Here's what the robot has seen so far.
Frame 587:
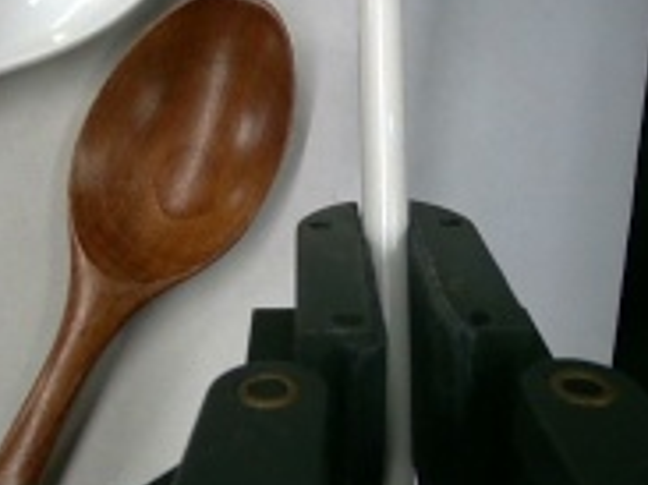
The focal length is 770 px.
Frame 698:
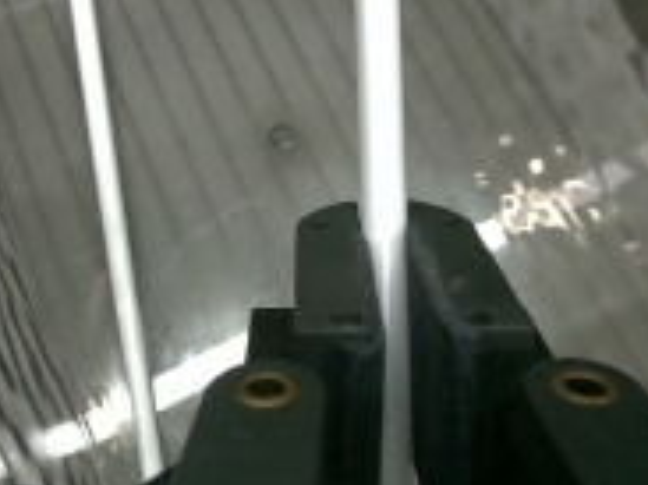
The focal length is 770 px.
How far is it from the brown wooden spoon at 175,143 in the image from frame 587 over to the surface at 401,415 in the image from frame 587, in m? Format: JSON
{"estimate_m": 0.084}
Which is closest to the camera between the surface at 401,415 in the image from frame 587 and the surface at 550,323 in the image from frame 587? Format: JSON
{"estimate": "surface at 401,415 in the image from frame 587"}
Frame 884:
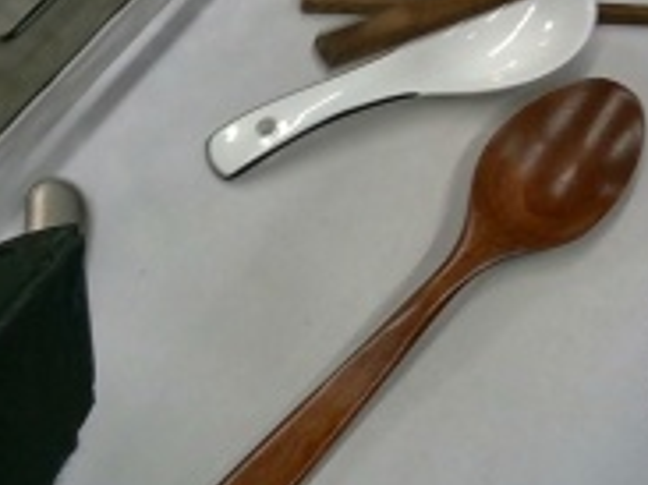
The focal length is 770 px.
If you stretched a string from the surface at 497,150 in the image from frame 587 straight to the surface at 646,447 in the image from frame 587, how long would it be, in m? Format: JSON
{"estimate_m": 0.126}
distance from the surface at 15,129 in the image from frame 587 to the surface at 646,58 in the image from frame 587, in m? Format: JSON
{"estimate_m": 0.152}
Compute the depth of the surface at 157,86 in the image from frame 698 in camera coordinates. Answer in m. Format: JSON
{"estimate_m": 0.213}
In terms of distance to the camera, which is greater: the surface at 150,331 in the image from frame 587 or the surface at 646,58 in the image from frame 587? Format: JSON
{"estimate": "surface at 646,58 in the image from frame 587"}
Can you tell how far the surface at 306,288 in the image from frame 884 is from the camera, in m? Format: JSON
{"estimate_m": 0.228}
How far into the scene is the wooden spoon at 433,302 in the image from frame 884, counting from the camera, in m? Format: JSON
{"estimate_m": 0.220}
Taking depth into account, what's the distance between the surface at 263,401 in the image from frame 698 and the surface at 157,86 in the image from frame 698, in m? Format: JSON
{"estimate_m": 0.158}
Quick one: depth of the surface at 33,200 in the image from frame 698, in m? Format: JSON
{"estimate_m": 0.200}
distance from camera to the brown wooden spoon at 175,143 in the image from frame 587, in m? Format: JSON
{"estimate_m": 0.154}
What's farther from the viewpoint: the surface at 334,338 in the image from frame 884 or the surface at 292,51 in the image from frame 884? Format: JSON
{"estimate": "surface at 292,51 in the image from frame 884"}
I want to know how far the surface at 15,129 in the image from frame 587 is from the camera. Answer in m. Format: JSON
{"estimate_m": 0.169}
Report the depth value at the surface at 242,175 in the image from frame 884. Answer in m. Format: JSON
{"estimate_m": 0.242}
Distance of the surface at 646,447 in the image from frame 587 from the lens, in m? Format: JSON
{"estimate_m": 0.062}
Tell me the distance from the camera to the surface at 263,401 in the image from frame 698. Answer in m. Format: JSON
{"estimate_m": 0.071}
